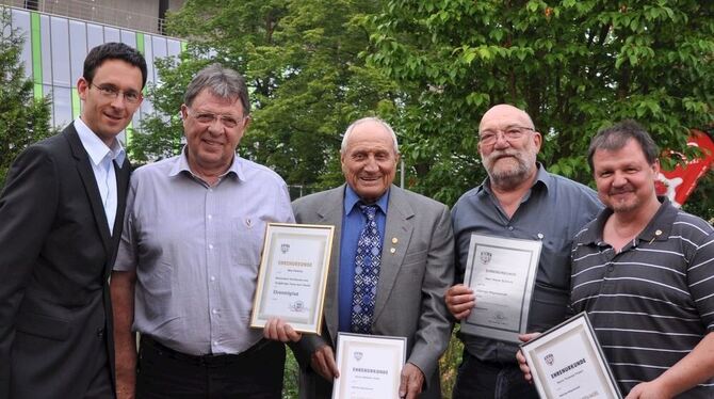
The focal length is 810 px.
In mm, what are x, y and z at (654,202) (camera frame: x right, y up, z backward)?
(1438, -13, -3926)

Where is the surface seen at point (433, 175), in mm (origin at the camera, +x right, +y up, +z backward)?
(1070, 337, -11414)

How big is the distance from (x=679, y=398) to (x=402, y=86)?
26.0 ft

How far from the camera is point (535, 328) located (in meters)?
4.48

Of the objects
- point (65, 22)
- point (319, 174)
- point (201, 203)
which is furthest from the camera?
point (65, 22)

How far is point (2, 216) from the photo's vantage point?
11.8ft

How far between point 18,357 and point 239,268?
3.72ft

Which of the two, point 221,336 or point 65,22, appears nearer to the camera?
point 221,336

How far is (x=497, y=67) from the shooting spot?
10.2 meters

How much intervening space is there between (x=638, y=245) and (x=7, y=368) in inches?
114

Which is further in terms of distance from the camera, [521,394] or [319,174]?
[319,174]

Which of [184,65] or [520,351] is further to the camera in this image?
[184,65]

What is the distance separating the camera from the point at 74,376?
3742 millimetres

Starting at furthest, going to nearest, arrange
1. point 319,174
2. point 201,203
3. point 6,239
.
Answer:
point 319,174 > point 201,203 > point 6,239

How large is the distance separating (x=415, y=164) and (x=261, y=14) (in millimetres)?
20018

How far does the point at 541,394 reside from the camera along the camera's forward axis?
12.5 ft

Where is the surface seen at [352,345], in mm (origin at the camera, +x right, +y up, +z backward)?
(-25, -756, -4227)

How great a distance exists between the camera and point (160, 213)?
13.8 feet

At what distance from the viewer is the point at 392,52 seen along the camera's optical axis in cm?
1032

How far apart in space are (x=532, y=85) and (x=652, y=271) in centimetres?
737

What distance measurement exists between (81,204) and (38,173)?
0.78 feet

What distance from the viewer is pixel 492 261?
436 cm

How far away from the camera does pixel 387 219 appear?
180 inches
